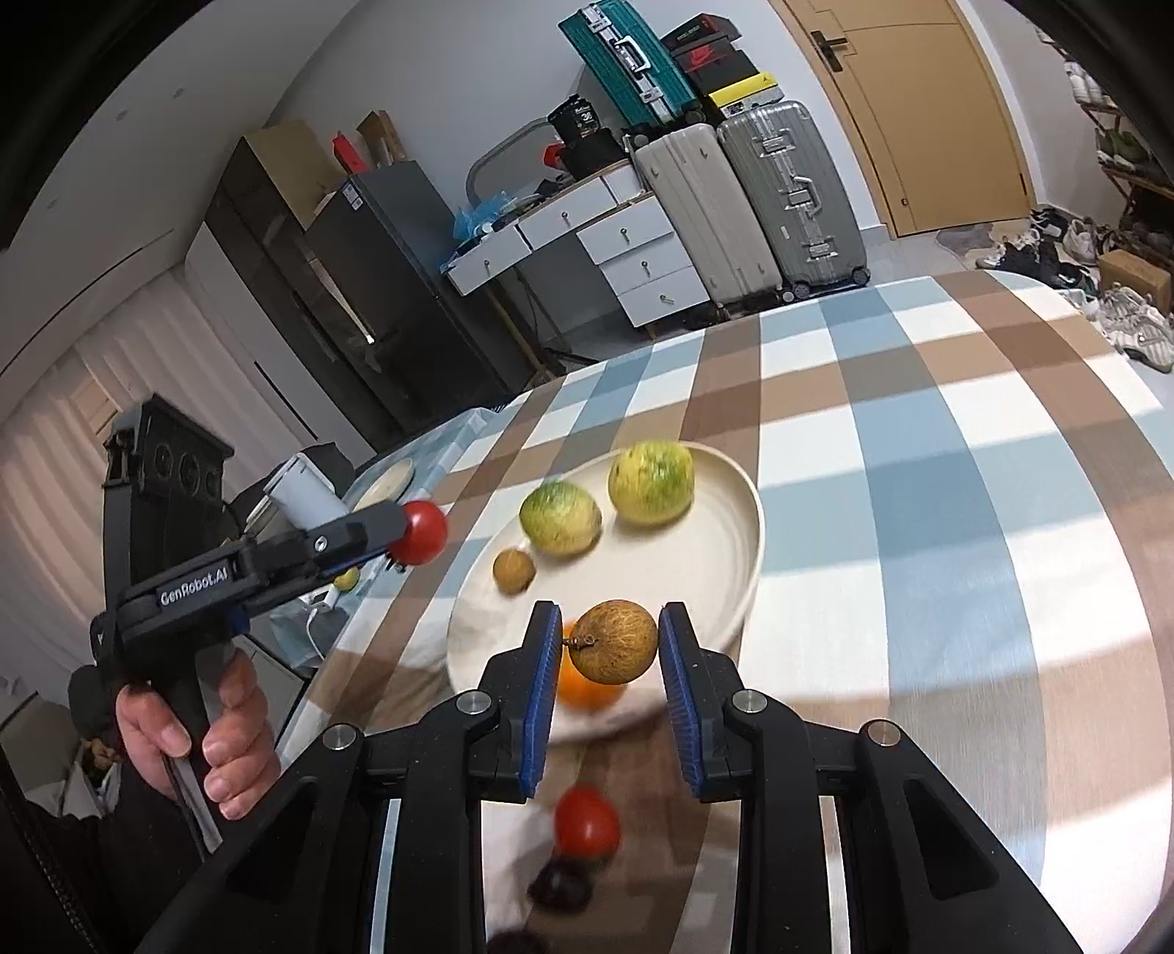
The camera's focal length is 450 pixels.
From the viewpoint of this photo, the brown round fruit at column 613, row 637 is 5 in away.
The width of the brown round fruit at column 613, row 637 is 1 in.
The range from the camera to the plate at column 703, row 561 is 9 in.
